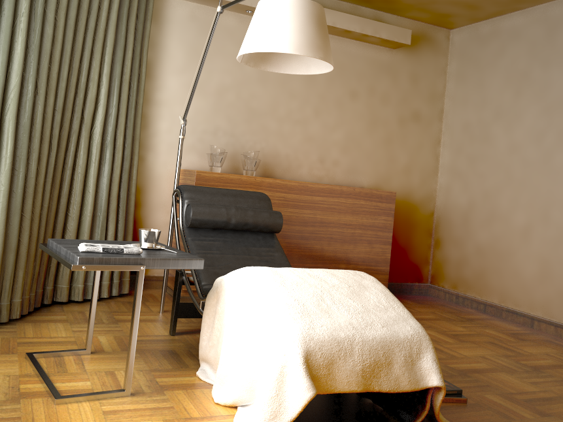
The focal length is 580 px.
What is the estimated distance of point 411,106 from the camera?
519 cm

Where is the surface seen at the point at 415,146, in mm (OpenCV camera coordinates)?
(1220, -592, 5237)

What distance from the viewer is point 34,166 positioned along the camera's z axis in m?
3.04

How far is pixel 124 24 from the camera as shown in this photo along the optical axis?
11.9ft

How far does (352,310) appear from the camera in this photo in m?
2.21

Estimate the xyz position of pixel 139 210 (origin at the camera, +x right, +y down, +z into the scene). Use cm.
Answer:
(-103, -1, 421)

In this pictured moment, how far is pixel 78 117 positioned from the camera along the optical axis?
3402 mm

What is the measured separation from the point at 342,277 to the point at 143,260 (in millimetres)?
812

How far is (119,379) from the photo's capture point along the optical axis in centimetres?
243

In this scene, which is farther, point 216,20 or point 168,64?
point 168,64

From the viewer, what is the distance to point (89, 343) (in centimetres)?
269

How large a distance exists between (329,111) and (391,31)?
0.85m

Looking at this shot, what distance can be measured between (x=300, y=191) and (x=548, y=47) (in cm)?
220

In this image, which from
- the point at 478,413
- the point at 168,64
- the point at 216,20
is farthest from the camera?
the point at 168,64

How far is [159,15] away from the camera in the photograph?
4140 mm

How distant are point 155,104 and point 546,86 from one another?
9.70 feet

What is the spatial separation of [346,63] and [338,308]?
10.3ft

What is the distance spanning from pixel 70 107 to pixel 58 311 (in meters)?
1.18

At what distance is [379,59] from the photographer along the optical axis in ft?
16.4

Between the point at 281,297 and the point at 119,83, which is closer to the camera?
the point at 281,297

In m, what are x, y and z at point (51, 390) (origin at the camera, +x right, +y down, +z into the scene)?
(-0.84, 0.65, 2.19)

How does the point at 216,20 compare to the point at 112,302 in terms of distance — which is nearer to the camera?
the point at 216,20

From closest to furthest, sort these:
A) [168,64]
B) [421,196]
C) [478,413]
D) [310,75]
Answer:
[478,413]
[168,64]
[310,75]
[421,196]
